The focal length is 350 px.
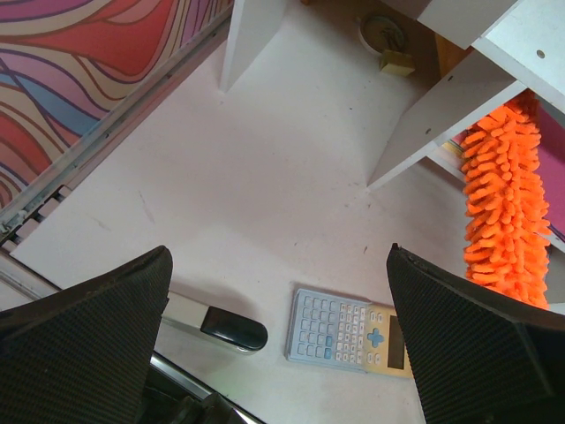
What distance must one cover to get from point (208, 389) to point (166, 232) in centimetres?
17.4

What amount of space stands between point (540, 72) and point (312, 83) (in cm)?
31.1

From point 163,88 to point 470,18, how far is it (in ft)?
1.324

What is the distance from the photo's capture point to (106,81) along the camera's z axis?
423 mm

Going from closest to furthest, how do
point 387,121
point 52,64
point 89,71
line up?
1. point 52,64
2. point 89,71
3. point 387,121

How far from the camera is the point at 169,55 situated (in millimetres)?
513

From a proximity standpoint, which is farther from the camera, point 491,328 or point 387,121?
point 387,121

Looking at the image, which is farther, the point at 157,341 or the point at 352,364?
the point at 352,364

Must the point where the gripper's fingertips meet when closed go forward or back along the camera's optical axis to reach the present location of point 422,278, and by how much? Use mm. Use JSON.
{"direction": "back", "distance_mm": 39}

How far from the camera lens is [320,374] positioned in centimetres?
39.5

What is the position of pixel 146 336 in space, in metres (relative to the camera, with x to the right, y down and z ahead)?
(-0.048, 0.044, 0.121)

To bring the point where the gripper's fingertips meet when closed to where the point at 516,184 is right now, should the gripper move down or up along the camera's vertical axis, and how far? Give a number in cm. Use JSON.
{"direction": "up", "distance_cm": 4.4}

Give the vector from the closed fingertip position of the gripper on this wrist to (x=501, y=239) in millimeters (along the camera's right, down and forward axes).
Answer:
(203, 8, 166)

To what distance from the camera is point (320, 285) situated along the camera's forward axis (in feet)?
1.402

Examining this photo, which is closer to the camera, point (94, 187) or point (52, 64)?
point (52, 64)

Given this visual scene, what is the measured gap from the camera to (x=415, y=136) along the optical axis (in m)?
0.424

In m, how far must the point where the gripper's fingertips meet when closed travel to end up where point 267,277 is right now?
0.270

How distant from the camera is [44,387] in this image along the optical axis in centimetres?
7.0

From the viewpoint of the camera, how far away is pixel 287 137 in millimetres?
480

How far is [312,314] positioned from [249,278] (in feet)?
0.275

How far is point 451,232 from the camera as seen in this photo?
1.674 feet

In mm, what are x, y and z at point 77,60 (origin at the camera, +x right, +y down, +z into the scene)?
(-216, -159, 361)

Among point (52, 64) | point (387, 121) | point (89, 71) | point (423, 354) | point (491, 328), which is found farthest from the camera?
point (387, 121)

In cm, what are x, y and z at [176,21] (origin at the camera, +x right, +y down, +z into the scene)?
(-14.8, -26.4, 47.8)

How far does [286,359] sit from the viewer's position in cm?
38.6

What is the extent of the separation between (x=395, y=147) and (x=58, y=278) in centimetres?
43.0

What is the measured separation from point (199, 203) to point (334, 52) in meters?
0.336
